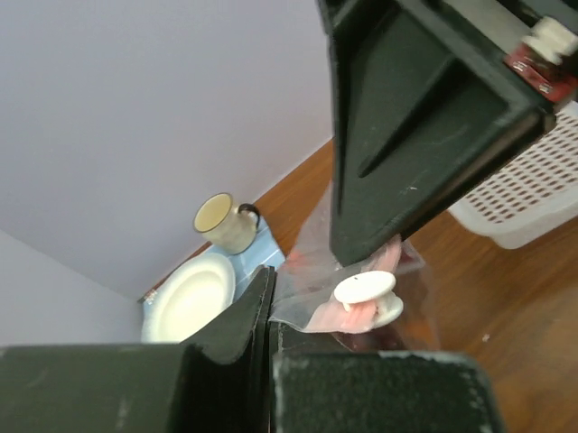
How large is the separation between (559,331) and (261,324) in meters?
0.372

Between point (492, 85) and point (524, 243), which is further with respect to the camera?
point (524, 243)

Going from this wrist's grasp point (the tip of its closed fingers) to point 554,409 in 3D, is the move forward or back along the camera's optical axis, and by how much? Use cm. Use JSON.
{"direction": "forward", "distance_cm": 16.0}

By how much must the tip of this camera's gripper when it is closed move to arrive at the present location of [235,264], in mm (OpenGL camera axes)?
(-101, -58, -496)

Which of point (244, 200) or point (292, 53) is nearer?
point (292, 53)

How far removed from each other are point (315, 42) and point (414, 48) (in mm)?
565

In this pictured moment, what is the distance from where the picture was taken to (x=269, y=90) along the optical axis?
62.7 cm

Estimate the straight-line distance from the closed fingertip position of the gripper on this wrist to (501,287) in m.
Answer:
0.343

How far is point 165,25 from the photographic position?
515 millimetres

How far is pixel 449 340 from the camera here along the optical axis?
386 mm

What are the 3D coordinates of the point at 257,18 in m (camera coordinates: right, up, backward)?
(-0.059, 0.320, -0.556)

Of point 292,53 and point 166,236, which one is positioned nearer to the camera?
point 292,53

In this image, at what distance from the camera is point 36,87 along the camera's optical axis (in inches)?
19.60

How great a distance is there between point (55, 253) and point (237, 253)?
336 mm

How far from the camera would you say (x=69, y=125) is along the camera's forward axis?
0.539 m

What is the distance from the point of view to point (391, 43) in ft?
0.366

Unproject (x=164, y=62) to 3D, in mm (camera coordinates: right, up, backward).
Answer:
(-202, 243, -541)

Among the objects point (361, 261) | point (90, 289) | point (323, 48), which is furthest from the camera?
point (90, 289)

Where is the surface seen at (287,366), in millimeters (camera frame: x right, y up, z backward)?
(-1, -17, -39)

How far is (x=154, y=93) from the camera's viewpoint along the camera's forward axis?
1.837ft

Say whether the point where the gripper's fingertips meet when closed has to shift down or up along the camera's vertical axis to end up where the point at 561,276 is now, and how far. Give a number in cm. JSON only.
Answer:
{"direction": "down", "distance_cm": 3.5}

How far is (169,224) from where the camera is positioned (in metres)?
0.697

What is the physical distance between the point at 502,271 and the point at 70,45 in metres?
0.635

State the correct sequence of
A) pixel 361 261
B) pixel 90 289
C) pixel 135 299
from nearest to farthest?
pixel 361 261
pixel 90 289
pixel 135 299

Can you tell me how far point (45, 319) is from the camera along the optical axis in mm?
544

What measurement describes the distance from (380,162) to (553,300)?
34.8cm
